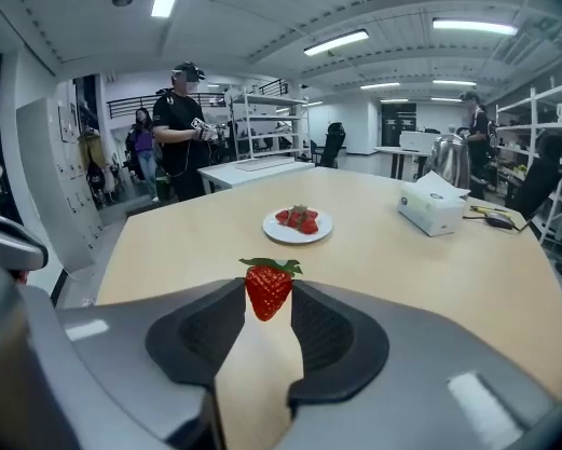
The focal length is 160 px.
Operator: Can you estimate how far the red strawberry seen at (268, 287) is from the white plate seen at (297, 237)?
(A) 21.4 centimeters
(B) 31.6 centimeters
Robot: (A) 21.4 centimeters
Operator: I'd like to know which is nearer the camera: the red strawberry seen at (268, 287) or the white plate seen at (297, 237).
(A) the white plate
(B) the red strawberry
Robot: (B) the red strawberry
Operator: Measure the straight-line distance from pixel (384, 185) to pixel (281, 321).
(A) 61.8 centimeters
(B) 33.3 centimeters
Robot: (A) 61.8 centimeters
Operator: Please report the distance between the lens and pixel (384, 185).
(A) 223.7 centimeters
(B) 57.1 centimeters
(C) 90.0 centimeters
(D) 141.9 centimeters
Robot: (B) 57.1 centimeters
